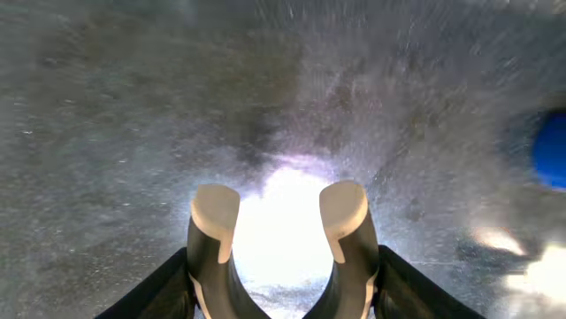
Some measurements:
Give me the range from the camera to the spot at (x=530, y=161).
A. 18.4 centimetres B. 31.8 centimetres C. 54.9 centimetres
B.
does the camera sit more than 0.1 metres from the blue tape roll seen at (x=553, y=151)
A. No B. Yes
B.
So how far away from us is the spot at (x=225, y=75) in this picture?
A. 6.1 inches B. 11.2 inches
B.
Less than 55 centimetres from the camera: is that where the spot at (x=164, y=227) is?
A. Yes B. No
A.
